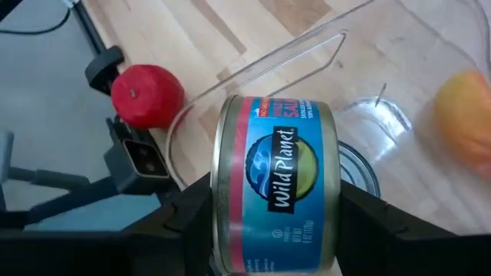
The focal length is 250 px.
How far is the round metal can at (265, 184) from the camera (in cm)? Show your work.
Actual span ≈ 4.4 cm
Endpoints: (211, 184), (339, 184)
Span in the image = 339 - 211 = 128 px
Depth = focal length · actual span / span in the image = 250 · 4.4 / 128 = 8.6 cm
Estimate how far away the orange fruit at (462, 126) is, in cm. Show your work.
Actual span ≈ 6.0 cm
Endpoints: (462, 72), (462, 161)
Span in the image = 161 - 72 = 89 px
Depth = focal length · actual span / span in the image = 250 · 6.0 / 89 = 16.9 cm
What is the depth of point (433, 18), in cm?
21.5
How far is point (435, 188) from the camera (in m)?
0.19
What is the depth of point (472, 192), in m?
0.18
